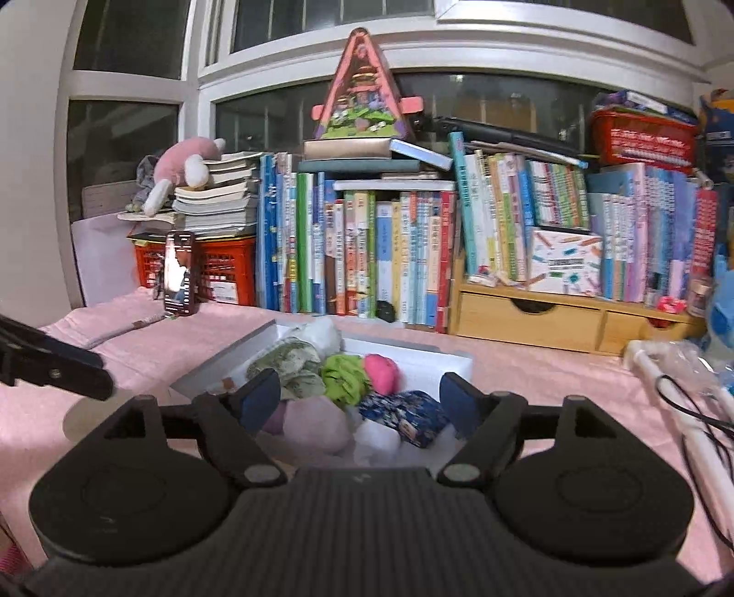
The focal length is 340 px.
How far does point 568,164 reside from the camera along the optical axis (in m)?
0.46

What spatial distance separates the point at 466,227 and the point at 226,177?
46.2 centimetres

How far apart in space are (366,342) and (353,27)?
0.68 metres

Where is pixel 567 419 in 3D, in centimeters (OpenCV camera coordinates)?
(5.2, 3.2, 7.2)

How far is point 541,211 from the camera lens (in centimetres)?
50.1

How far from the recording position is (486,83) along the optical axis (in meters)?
0.61

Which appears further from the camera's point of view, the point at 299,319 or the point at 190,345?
the point at 299,319

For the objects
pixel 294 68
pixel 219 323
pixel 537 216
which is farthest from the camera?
pixel 294 68

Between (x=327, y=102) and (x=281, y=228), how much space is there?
0.861 feet

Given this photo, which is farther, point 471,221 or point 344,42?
point 344,42

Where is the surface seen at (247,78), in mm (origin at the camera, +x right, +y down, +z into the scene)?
(-308, -568, 737)

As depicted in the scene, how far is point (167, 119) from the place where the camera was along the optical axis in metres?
0.75

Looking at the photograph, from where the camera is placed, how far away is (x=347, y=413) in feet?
1.12

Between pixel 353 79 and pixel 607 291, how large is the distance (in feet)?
1.95

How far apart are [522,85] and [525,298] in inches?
19.46

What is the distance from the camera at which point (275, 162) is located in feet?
1.82

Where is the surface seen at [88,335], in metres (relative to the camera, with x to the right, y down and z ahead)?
(-0.513, 0.079, 0.480)

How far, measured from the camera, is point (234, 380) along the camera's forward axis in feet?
1.31

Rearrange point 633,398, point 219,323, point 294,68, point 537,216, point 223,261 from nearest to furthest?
1. point 633,398
2. point 537,216
3. point 219,323
4. point 223,261
5. point 294,68

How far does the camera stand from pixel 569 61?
0.48 m

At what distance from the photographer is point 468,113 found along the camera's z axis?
2.162ft

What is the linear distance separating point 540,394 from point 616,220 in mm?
295

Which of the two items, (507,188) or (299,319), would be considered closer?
(507,188)
